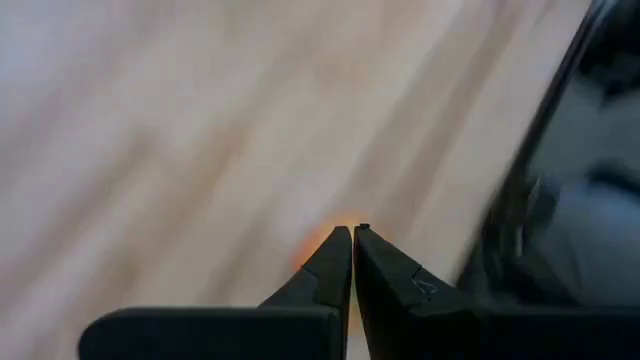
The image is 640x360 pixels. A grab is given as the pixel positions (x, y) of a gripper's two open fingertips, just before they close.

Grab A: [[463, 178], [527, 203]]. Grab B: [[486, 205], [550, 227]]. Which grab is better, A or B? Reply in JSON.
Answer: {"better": "B", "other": "finger_hits_object"}

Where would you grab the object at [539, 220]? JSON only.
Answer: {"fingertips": [[490, 208], [547, 233]]}

